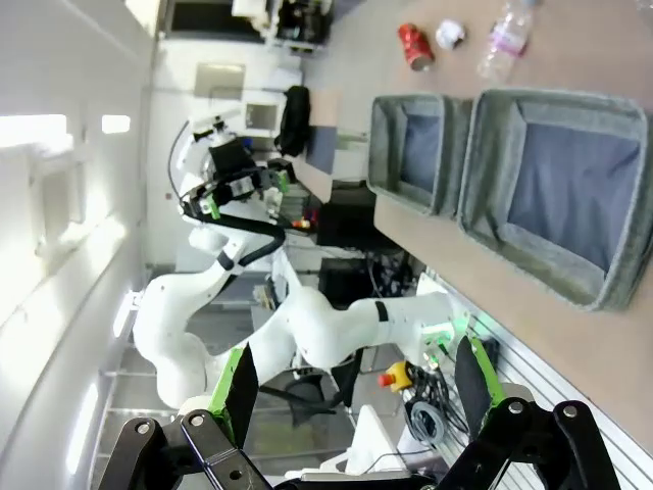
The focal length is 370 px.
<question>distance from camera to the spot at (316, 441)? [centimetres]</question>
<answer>351.0cm</answer>
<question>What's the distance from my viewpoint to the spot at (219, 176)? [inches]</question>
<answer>20.4in</answer>
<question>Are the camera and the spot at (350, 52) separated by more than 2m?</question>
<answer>Yep</answer>
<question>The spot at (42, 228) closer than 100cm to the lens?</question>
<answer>Nope</answer>
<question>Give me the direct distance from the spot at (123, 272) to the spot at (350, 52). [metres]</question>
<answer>3.732m</answer>
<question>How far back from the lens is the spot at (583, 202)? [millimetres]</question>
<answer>388mm</answer>
